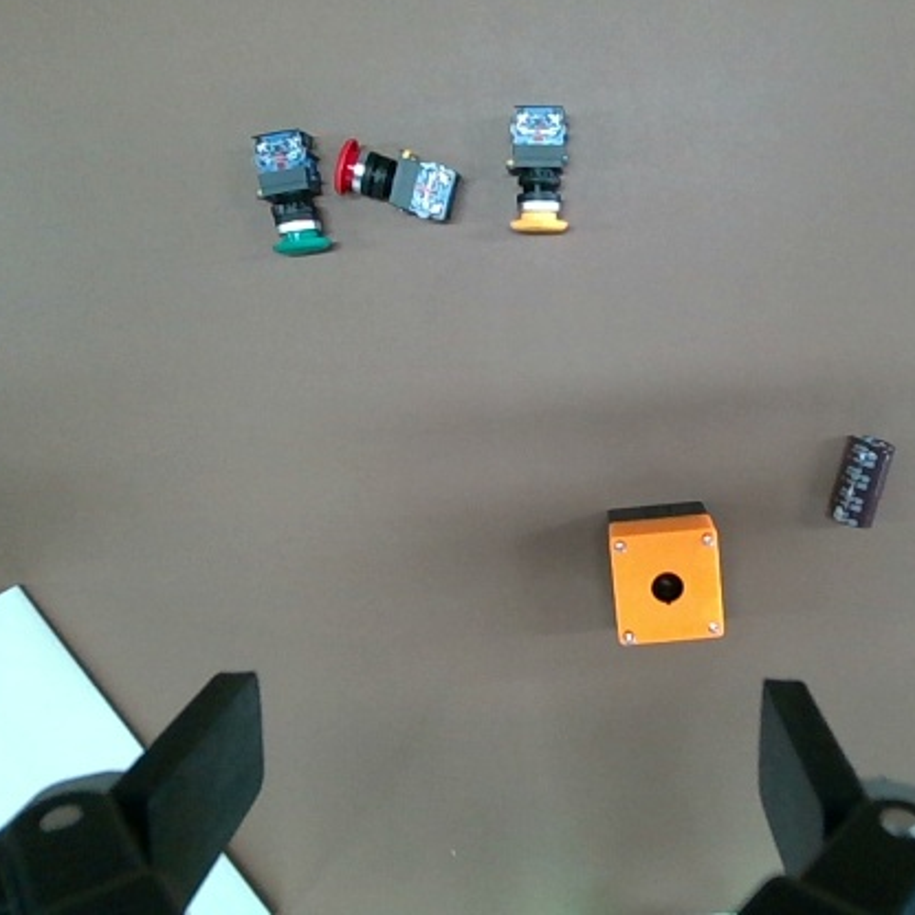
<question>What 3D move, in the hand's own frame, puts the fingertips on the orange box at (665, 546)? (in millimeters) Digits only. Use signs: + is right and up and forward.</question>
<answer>(75, -91, 397)</answer>
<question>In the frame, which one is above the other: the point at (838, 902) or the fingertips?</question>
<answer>the fingertips</answer>
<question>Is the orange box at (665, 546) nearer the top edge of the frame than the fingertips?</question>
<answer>yes</answer>
